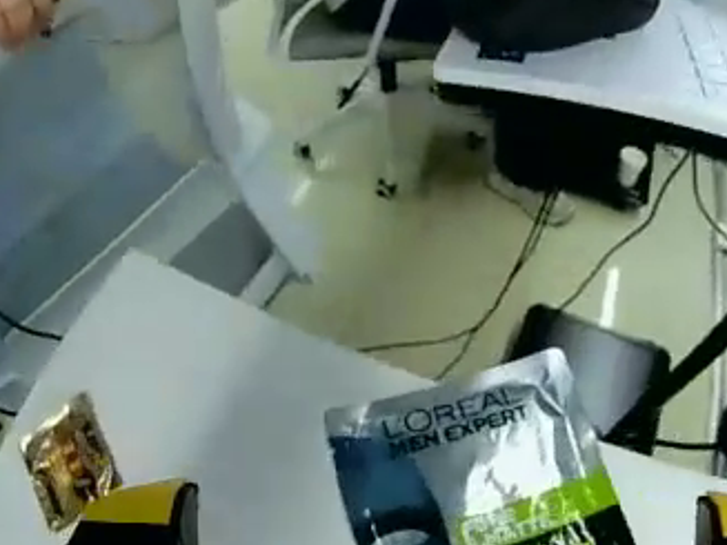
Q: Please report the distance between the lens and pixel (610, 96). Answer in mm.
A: Somewhere near 143 mm.
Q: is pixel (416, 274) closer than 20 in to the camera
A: nope
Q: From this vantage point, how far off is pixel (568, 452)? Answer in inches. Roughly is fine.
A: The camera is 7 in from pixel (568, 452).
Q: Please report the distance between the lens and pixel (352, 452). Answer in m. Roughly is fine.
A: It's 0.20 m away.
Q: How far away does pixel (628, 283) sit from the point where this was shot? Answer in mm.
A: Estimated at 1062 mm.
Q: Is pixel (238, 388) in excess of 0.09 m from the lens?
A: yep
